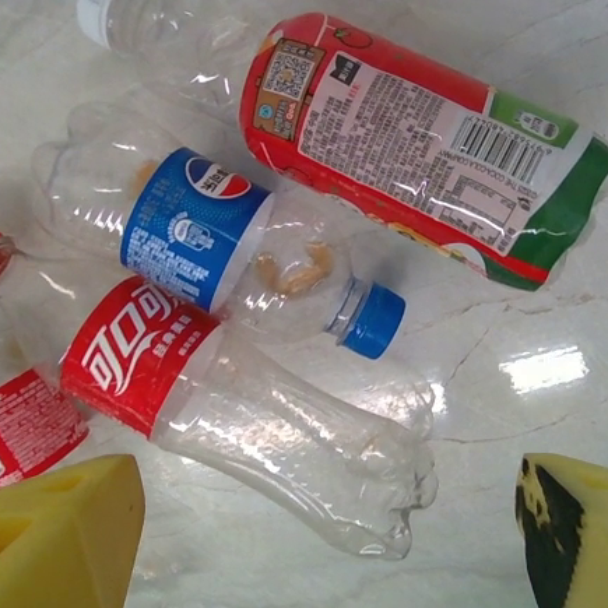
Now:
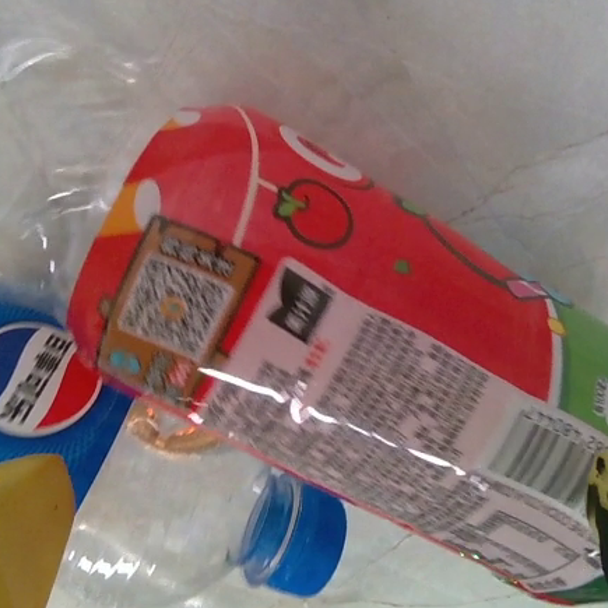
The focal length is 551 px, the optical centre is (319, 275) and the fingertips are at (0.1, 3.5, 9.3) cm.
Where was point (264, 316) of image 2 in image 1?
[328, 74]
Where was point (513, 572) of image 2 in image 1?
[485, 237]
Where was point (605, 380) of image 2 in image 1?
[522, 111]
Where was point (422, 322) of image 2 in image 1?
[408, 77]
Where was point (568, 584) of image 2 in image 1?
[516, 231]
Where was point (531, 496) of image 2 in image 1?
[478, 163]
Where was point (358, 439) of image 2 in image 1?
[378, 136]
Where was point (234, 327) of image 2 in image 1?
[314, 80]
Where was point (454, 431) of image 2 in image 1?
[428, 126]
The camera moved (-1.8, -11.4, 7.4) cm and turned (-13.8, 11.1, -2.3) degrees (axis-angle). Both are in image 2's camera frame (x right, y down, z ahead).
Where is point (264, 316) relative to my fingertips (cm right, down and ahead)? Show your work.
Match in image 1: (328, 74)
Lens distortion: small
Without the rotation = (328, 74) rotated by (13.8, -11.1, 2.3) degrees = (226, -101)
Shift in y = -101 - 316 = -417 px
Pixels from centre = -101 - 275 = -376 px
Depth = (focal length · move down - pixels from centre · move ahead) / shift = (551 · (-11.4) - (-376) · 7.4) / (-417) = (-6281.4 - (-2782.4)) / (-417) = -3499 / (-417) = 8.4 cm
Right of the camera = (x - centre x) · depth / focal length = (264 - 319) · 8.4 / 551 = -0.8 cm
Down from the camera = (y - centre y) · depth / focal length = (316 - 275) · 8.4 / 551 = 0.6 cm
Offset = (right, down, depth) - fingertips = (-0.8, 0.6, 8.4) - (0.1, 3.5, 9.3) = (-0.9, -2.9, -0.9) cm
If I closed now, would that point be between the fingertips? no
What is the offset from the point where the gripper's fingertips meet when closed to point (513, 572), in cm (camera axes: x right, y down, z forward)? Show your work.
Match in image 1: (485, 237)
Lens distortion: small
Without the rotation = (485, 237) rotated by (13.8, -11.1, 2.3) degrees = (382, 107)
Shift in y = 107 - 572 = -465 px
Pixels from centre = 107 - 275 = -168 px
Depth = (focal length · move down - pixels from centre · move ahead) / shift = (551 · (-11.4) - (-168) · 7.4) / (-465) = (-6281.4 - (-1243.2)) / (-465) = -5038.2 / (-465) = 10.8 cm
Right of the camera = (x - centre x) · depth / focal length = (513 - 319) · 10.8 / 551 = 3.8 cm
Down from the camera = (y - centre y) · depth / focal length = (572 - 275) · 10.8 / 551 = 5.8 cm
Offset = (right, down, depth) - fingertips = (3.8, 5.8, 10.8) - (0.1, 3.5, 9.3) = (3.7, 2.3, 1.5) cm
If I closed now, would that point be between the fingertips? no
